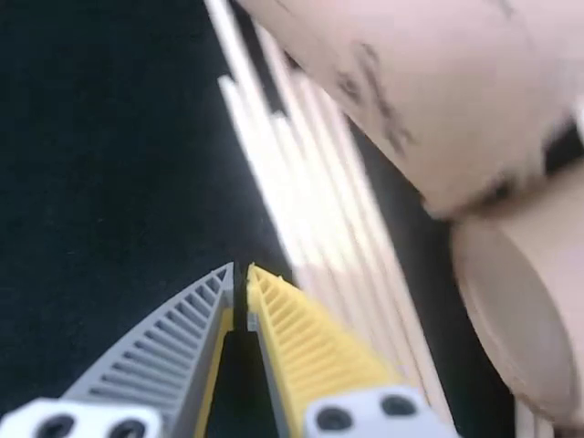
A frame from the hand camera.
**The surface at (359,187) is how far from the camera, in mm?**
Roughly 138 millimetres from the viewpoint.

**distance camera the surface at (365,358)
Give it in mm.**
The depth is 90 millimetres.

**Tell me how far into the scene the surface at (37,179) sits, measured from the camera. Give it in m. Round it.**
Close to 0.13 metres.

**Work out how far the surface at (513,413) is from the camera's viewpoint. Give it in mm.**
134 millimetres or so.

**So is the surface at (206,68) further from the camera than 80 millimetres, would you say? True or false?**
True.

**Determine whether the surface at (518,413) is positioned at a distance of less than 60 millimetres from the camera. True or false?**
False.

